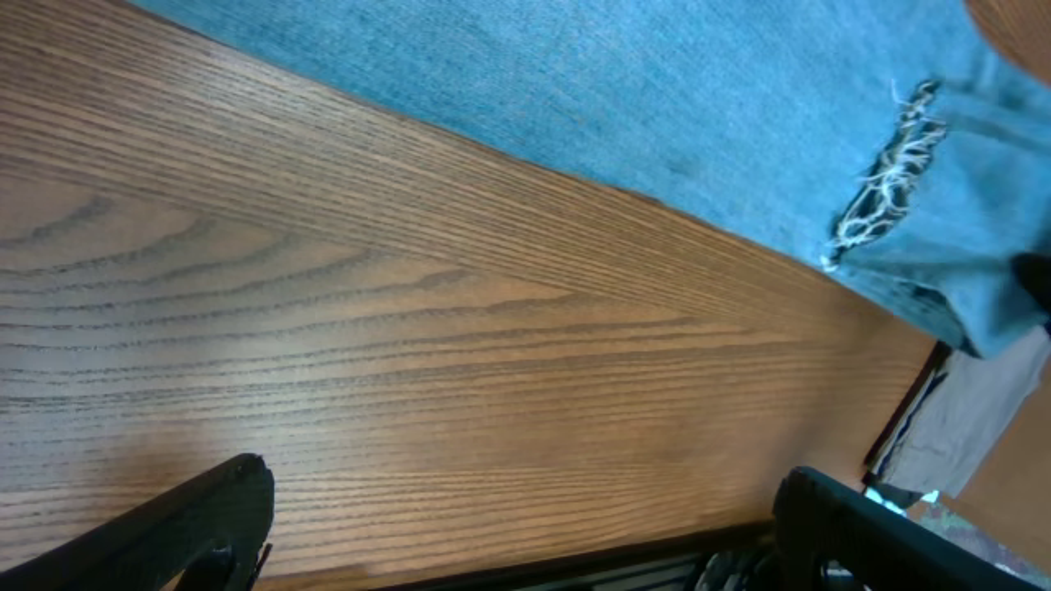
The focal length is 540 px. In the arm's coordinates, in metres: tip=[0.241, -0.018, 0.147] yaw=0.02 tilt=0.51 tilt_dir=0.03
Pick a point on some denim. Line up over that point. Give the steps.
Denim: pixel (716, 105)
Going straight down, the gripper lands at: (334, 228)
Offset right in the image ≈ 0.210 m
Offset up in the image ≈ 0.040 m
Image right, in the arm's axes = (cos(yaw), sin(yaw)) = (cos(0.02), sin(0.02)) = (1.000, 0.020)
Image up, in the arm's axes = (-sin(yaw), cos(yaw)) = (-0.020, 1.000)
Move = offset right * image right + offset up * image up = 0.210 * (1.000, 0.020) + 0.040 * (-0.020, 1.000) = (0.209, 0.044) m
New position = tip + move = (0.241, -0.018) + (0.209, 0.044) = (0.450, 0.026) m
Distance to move = sqrt(0.209^2 + 0.044^2) = 0.214 m
Lined up before moving (within 0.02 m)? 0.214 >= 0.02, so no
